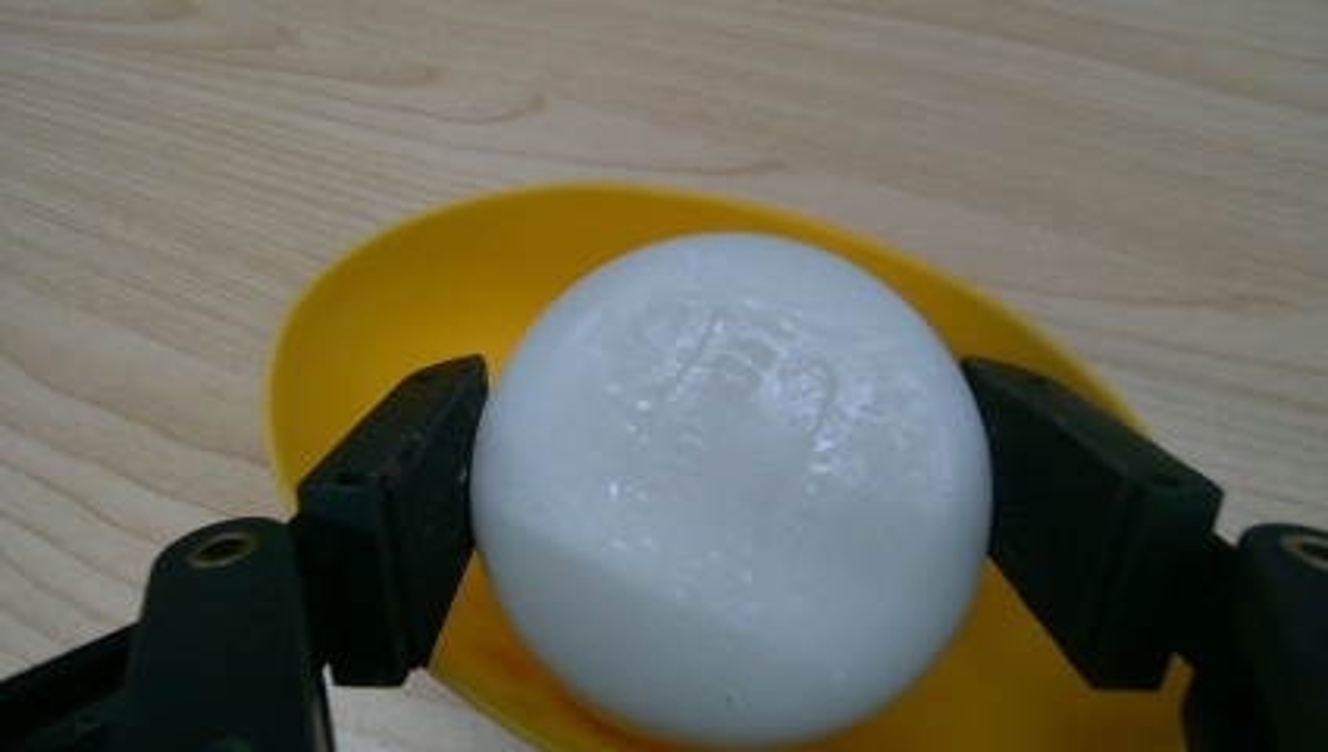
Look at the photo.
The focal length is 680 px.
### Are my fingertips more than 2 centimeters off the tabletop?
yes

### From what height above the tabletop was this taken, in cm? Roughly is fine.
The camera is at 14 centimeters.

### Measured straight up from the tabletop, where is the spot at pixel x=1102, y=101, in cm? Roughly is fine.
It's 0 centimeters up.

